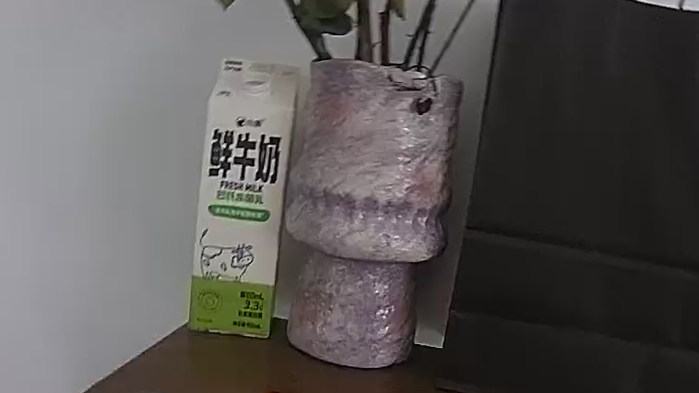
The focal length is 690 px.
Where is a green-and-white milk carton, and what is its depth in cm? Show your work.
Pixel: (251, 109)
Opposite edges: (226, 332), (256, 61)
Apparent span = √((256 - 226)² + (332 - 61)²) = 273 px
True span ≈ 23.5 cm
Depth = focal length × true span / apparent span = 690 × 23.5 / 273 = 59.4 cm
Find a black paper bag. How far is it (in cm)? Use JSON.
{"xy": [640, 134], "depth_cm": 49.8}
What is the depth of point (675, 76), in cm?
49.0
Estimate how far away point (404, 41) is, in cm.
52.1
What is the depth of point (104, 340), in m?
0.720
